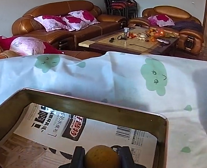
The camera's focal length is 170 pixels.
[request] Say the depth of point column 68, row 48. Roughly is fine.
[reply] 2.2 m
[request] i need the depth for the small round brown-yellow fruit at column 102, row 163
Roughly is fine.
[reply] 0.1 m
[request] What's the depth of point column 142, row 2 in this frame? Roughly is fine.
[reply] 3.9 m
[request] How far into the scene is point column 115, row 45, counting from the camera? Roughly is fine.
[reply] 1.6 m
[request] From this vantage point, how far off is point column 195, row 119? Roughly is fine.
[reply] 0.2 m
